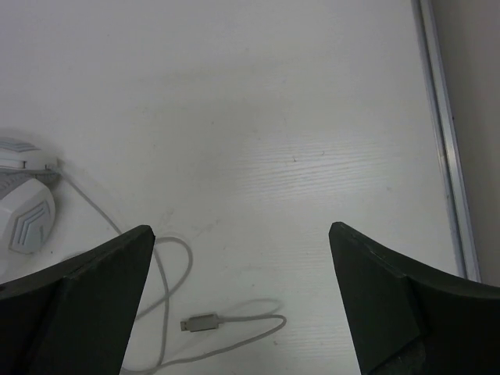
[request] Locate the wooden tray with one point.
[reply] No wooden tray in view, so I can't say.
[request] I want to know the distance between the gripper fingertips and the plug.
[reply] 284 mm
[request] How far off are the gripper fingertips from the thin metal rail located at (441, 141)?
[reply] 357 mm
